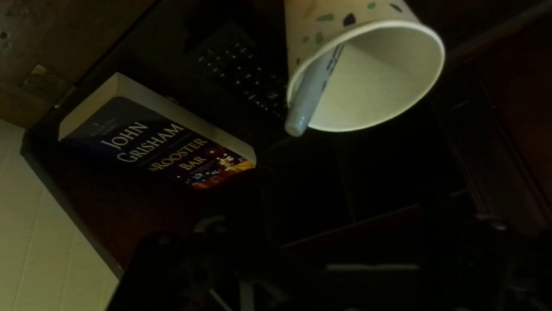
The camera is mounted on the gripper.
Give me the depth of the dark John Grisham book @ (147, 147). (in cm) That's 34.7 cm.
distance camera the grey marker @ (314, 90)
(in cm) Roughly 18.0 cm.
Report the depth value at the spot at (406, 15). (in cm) 15.2 cm, roughly.
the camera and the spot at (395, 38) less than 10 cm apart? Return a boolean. False
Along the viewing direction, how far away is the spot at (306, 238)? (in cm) Roughly 37.2 cm from the viewpoint.
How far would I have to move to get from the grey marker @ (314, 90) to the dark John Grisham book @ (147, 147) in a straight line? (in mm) Straight line: 235 mm.
